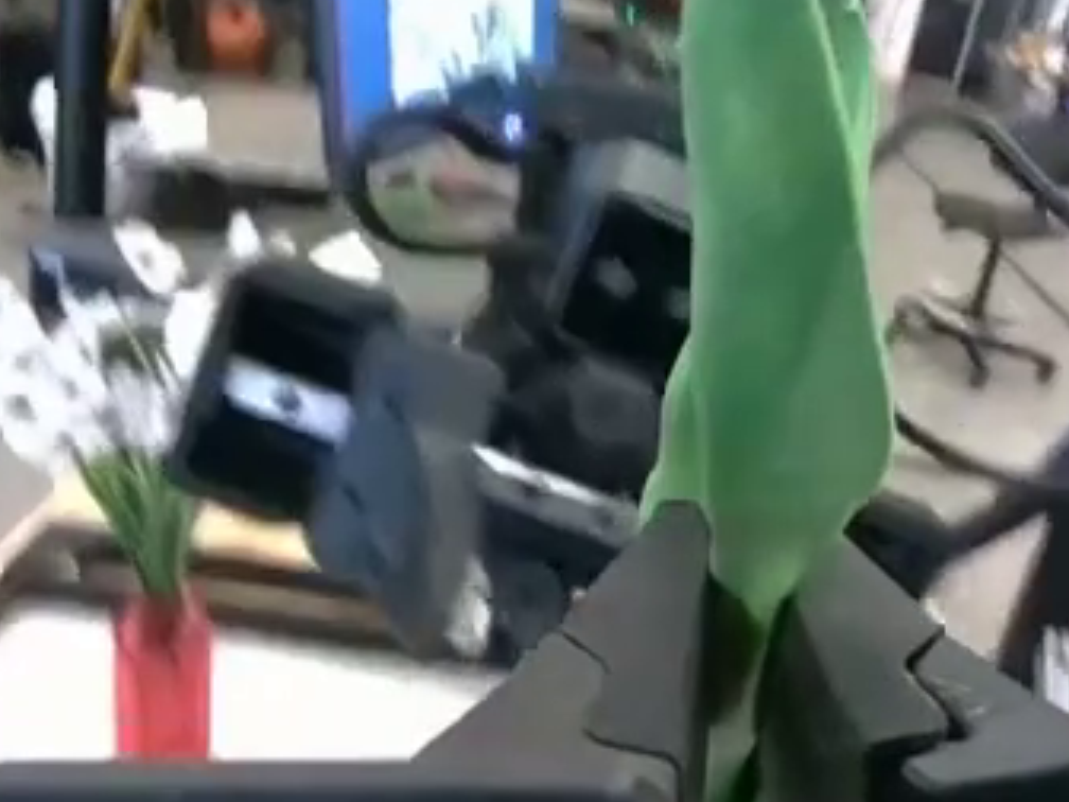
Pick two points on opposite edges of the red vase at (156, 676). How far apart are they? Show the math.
Physical span ≈ 4.8 cm
Opposite edges: (116, 676), (208, 676)
Span in the image = 208 − 116 = 92 px
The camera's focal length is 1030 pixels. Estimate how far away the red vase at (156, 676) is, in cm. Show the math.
Distance = focal length × physical span / span in the image = 1030 × 4.8 / 92 = 53.7 cm
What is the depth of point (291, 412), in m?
0.241
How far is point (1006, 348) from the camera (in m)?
3.853
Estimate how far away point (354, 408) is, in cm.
23.6
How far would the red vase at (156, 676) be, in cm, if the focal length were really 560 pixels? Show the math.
Distance = focal length × physical span / span in the image = 560 × 4.8 / 92 = 29.2 cm
